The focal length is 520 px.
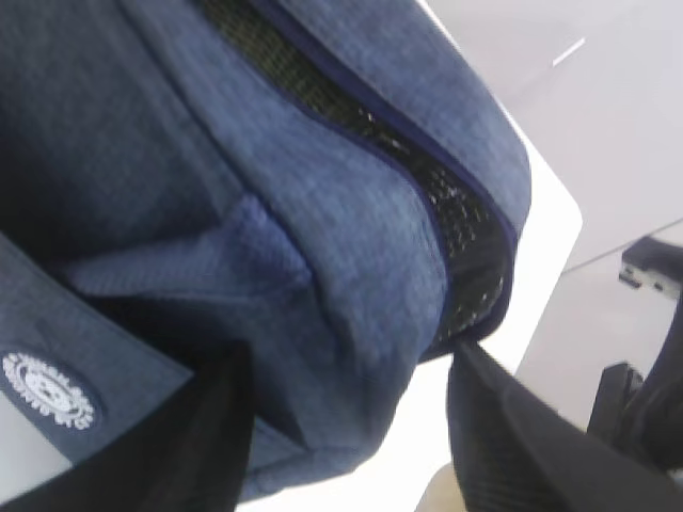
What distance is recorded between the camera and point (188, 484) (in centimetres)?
7.4

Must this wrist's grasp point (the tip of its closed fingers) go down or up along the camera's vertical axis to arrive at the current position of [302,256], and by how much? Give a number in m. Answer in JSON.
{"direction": "up", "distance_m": 0.029}

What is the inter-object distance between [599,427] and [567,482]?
342 millimetres

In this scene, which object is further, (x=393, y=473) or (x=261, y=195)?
(x=393, y=473)

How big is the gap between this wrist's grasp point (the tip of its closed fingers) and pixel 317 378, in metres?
0.016

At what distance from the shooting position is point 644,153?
3.111ft

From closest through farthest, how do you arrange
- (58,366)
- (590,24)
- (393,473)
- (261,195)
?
(261,195)
(58,366)
(393,473)
(590,24)

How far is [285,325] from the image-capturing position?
3.93 inches

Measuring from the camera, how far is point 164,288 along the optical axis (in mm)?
102

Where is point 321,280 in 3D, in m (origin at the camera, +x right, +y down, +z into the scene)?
(-0.003, 0.007, 0.092)

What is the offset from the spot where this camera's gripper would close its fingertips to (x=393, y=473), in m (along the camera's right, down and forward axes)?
(0.027, 0.099, 0.174)

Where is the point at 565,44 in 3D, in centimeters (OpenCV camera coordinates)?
(41.1, -35.8, 97.5)

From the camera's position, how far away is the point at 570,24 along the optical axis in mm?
954

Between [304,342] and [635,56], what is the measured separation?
1022mm

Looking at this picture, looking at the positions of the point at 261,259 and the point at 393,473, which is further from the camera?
the point at 393,473

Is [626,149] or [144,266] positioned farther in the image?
[626,149]

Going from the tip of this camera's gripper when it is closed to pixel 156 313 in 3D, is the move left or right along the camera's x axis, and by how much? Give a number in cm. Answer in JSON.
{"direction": "left", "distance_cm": 4.1}

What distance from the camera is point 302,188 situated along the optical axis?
9.0cm

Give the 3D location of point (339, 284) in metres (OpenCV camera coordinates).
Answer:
(0.000, 0.008, 0.093)

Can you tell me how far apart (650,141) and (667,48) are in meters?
0.155

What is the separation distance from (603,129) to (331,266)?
1037 mm

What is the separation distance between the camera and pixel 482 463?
9.5 centimetres

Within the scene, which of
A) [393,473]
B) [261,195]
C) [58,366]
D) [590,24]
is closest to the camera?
[261,195]

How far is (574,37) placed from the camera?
96.3 centimetres

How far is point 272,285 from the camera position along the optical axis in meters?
0.094

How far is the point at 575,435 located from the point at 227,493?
0.202 feet

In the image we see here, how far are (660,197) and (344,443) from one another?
1.006 m
